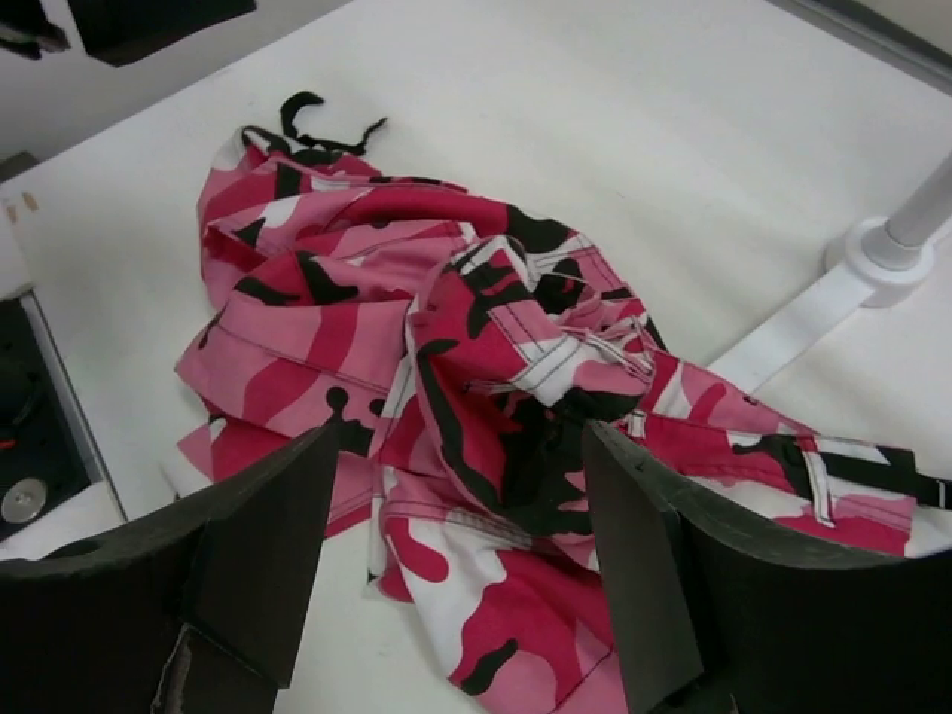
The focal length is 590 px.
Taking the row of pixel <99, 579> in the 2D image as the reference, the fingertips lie above it.
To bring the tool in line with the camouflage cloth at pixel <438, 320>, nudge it left.
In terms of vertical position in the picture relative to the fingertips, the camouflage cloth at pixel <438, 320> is further up.
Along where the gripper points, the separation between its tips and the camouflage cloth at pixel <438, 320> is 3.9 in.
